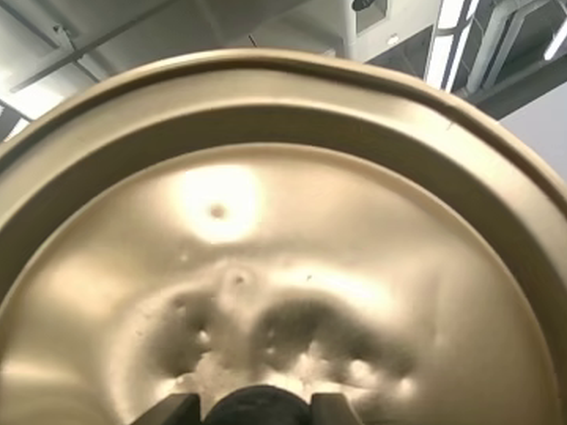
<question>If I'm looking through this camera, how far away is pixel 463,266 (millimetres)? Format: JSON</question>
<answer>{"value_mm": 140}</answer>
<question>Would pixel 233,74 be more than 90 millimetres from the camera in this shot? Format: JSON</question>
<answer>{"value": true}</answer>
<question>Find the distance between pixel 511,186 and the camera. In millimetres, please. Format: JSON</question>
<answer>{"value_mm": 134}</answer>
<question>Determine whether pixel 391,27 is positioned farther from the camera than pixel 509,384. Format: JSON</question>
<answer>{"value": true}</answer>
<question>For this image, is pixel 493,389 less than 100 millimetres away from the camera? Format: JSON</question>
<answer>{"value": false}</answer>
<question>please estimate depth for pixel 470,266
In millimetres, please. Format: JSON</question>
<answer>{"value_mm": 140}</answer>
